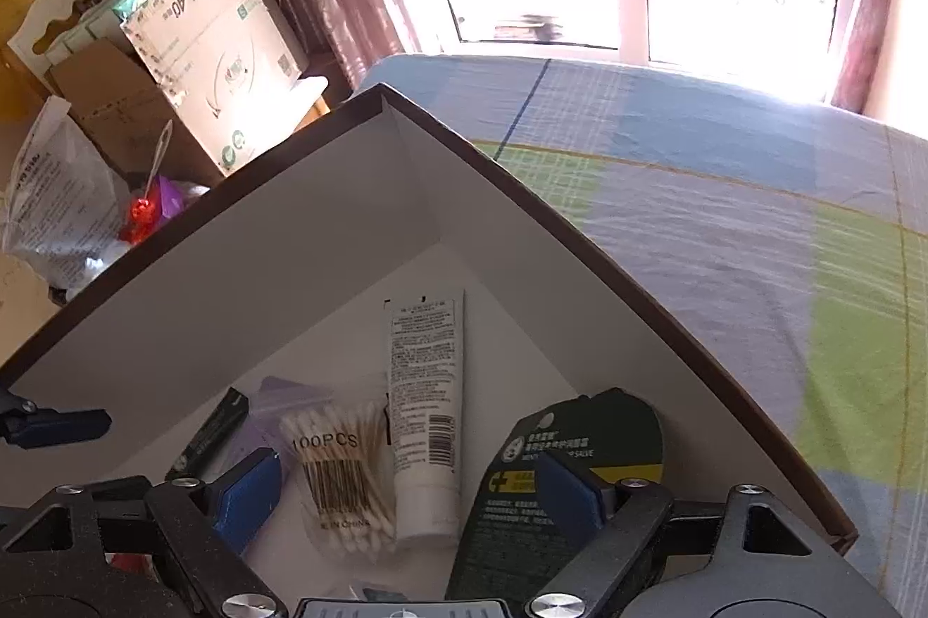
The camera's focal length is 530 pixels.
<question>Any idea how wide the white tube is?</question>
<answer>33 mm</answer>
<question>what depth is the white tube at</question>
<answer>281 mm</answer>
